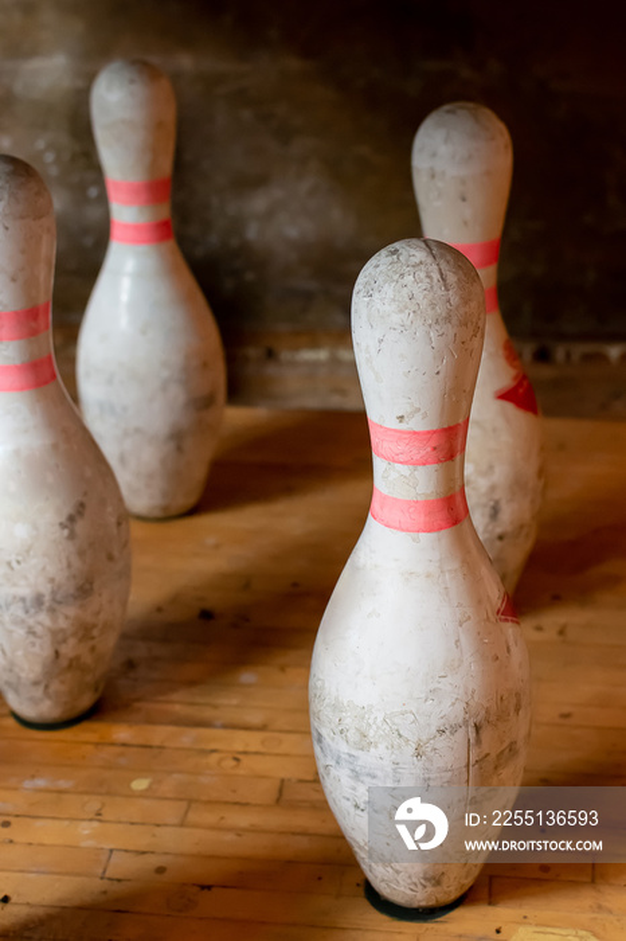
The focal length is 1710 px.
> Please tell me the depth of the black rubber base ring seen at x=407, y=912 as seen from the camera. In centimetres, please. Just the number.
99.1
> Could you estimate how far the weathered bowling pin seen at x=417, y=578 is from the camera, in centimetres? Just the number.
92.8
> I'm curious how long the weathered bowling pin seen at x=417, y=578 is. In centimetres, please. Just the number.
36.3
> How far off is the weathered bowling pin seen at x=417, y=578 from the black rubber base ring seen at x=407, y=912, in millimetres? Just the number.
208
